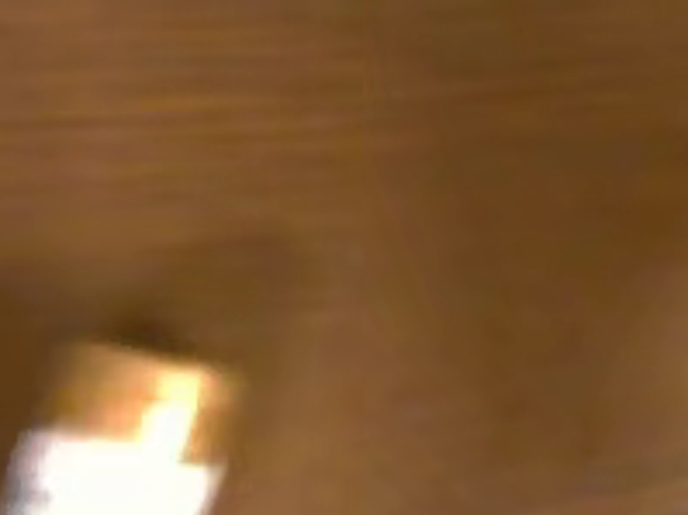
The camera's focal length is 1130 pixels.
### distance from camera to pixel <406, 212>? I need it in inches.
~14.9 inches

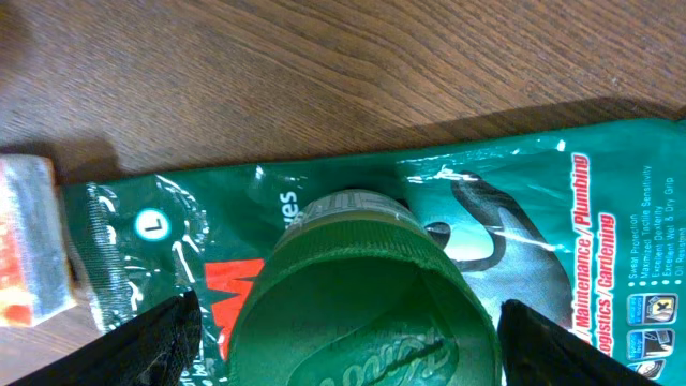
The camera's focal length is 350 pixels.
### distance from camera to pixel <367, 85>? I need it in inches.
~6.0 inches

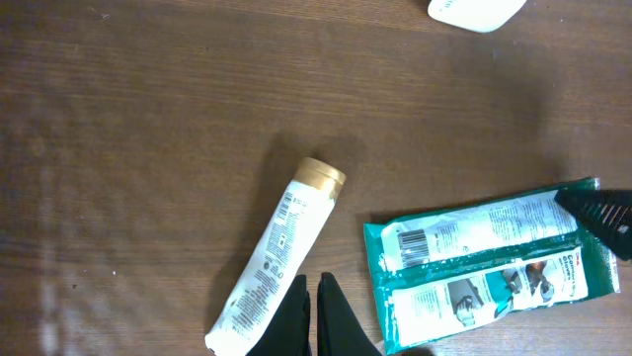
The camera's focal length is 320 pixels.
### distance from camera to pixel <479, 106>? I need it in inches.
~14.8 inches

